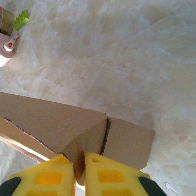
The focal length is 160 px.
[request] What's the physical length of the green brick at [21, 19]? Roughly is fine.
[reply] In real life, the green brick at [21, 19] is about 7 centimeters long.
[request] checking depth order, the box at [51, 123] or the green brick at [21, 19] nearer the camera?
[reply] In the depth comparison of the box at [51, 123] and the green brick at [21, 19], the closer one is the box.
